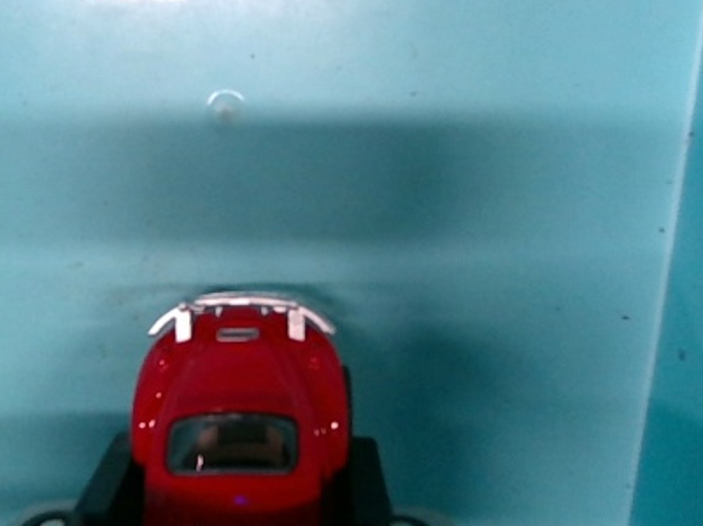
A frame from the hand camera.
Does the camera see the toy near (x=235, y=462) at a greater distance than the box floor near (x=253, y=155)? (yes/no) no
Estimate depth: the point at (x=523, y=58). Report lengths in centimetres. 15.6 centimetres
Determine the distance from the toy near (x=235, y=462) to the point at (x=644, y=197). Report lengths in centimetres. 11.5 centimetres
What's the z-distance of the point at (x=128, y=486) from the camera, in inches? 5.4 inches
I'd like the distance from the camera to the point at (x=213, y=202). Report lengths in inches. 6.2 inches
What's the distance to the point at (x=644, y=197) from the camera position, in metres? 0.170 metres
